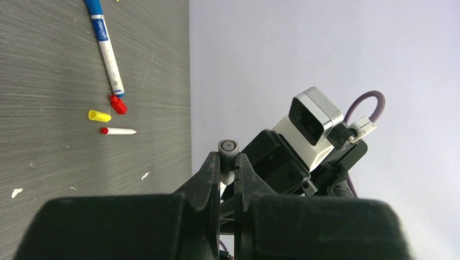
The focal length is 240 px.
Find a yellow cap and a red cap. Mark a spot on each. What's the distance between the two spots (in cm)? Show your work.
Yellow cap: at (98, 115), depth ≈ 30.6 cm
Red cap: at (117, 104), depth ≈ 34.3 cm
Gap in the image plane ≈ 1.9 cm
Depth gap = 34.3 - 30.6 = 3.7 cm
Distance = √(gap in the image plane² + depth gap²) = √(1.9² + 3.7²) = 4.2 cm
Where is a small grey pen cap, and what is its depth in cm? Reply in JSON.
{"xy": [228, 148], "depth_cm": 13.3}
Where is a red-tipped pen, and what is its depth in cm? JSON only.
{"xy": [118, 131], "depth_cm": 35.1}
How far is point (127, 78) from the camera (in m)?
0.384
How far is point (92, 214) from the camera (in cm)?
3.3
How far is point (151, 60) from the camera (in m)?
0.464
